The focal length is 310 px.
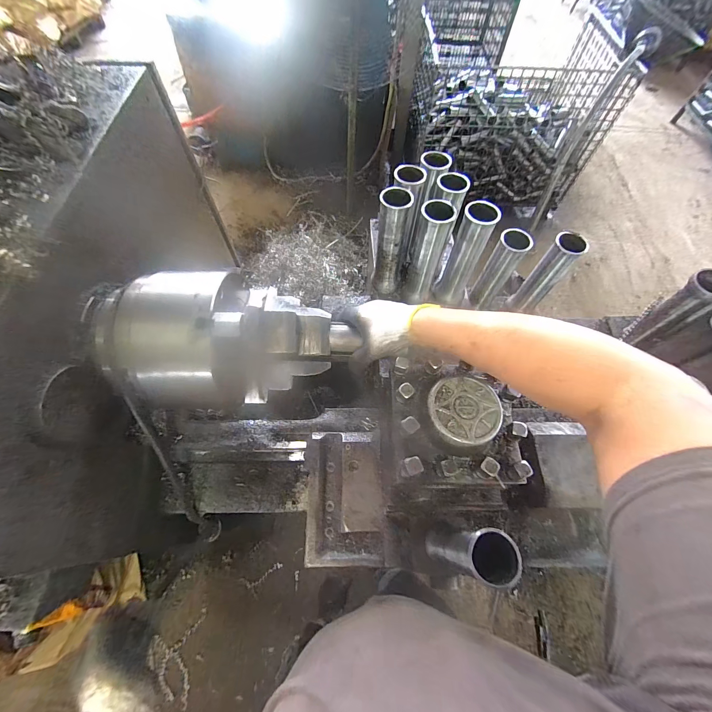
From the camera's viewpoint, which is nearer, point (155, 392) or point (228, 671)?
point (155, 392)

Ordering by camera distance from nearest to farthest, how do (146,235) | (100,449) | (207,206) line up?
(100,449)
(146,235)
(207,206)

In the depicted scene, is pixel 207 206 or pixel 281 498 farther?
pixel 207 206

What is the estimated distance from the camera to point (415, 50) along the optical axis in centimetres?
162.0

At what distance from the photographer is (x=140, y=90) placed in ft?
1.768

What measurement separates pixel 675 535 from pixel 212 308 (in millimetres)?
447

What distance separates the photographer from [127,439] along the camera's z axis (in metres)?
0.504

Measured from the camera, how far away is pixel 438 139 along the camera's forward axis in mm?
1694

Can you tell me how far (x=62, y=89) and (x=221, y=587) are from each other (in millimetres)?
1438

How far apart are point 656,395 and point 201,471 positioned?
679mm

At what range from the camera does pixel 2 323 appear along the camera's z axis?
0.322m

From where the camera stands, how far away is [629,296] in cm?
180.2

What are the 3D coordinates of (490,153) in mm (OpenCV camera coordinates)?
(721, -1087, 1689)

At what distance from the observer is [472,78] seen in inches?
64.60

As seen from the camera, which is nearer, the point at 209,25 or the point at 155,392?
the point at 155,392

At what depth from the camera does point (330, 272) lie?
1.159 m

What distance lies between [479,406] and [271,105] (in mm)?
2368

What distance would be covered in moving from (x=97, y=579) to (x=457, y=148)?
7.619 ft

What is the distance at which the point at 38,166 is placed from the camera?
0.404 meters

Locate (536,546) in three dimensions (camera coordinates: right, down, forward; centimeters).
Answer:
(28.1, 29.6, 48.9)

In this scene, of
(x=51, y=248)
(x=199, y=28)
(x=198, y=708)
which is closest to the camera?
(x=51, y=248)

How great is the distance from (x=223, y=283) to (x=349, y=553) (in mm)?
439

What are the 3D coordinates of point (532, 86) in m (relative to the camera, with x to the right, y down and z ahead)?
(0.913, -1.398, 1.628)
